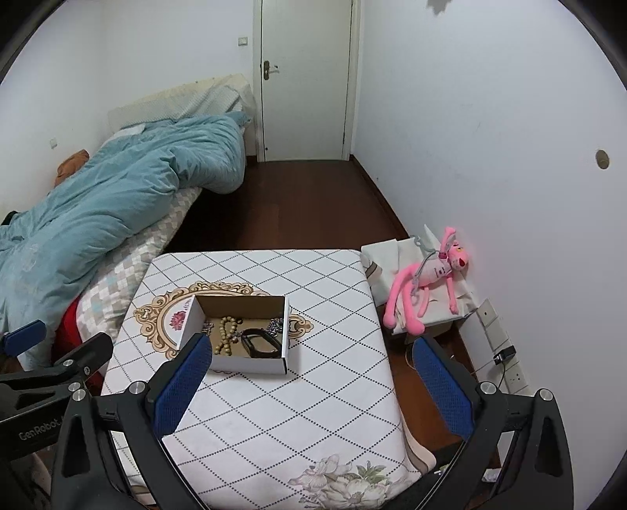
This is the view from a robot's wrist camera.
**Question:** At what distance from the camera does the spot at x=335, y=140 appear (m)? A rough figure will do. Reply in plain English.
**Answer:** I'd say 2.2 metres.

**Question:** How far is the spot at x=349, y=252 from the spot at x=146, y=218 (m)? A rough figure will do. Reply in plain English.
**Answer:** My estimate is 0.6 metres.

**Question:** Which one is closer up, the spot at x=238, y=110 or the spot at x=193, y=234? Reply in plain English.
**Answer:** The spot at x=193, y=234 sits closer.

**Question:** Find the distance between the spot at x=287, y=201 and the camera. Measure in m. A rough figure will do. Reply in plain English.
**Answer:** It's 1.7 metres away.

